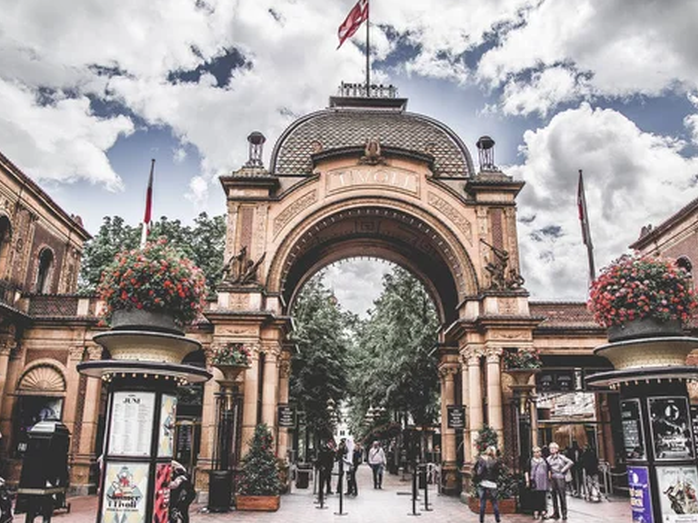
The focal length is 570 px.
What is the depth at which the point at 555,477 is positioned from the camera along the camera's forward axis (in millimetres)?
13579

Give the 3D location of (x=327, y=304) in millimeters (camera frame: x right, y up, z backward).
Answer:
(-1192, -2380, -31572)

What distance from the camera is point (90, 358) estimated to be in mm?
18995

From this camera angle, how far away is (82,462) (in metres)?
18.3

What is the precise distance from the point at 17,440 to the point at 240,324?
8739mm

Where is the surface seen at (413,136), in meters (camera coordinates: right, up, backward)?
(2.41, 4.67, -21.24)

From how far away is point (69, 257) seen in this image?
24.4 m

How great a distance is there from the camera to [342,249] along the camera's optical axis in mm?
22292

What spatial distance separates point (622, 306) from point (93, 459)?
56.0 ft

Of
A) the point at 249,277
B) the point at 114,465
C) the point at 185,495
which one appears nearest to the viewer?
the point at 114,465

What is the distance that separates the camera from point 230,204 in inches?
751

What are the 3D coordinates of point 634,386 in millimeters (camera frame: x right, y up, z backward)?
(3759, -1647, -7567)

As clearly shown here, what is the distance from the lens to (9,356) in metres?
19.2

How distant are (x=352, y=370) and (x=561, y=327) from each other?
1655cm

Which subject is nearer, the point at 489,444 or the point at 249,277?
the point at 489,444

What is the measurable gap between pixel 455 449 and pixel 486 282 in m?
6.18

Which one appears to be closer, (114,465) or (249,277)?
(114,465)

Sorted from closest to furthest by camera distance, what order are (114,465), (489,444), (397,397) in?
(114,465) → (489,444) → (397,397)

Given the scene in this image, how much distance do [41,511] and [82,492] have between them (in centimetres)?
1324

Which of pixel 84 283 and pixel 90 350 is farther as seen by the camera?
pixel 84 283

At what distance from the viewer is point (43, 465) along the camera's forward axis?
6498 millimetres

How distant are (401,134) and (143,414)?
15970 millimetres

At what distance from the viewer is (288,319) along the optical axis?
60.3 ft
